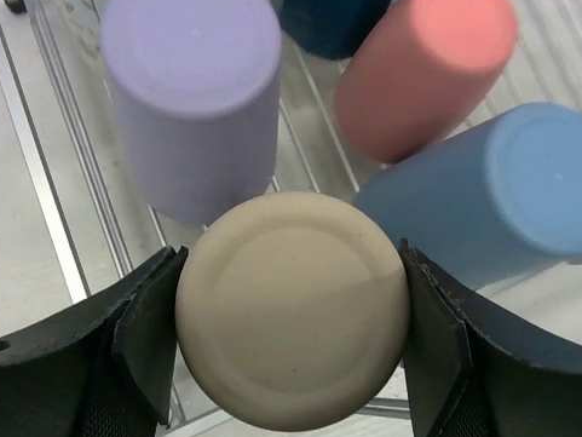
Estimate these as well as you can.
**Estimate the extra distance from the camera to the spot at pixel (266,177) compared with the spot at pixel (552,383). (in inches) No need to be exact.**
About 8 inches

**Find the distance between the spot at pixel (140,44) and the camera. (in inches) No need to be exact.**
About 6 inches

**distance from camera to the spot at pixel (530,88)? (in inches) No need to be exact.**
About 15 inches

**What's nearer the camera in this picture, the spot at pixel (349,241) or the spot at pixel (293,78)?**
The spot at pixel (349,241)

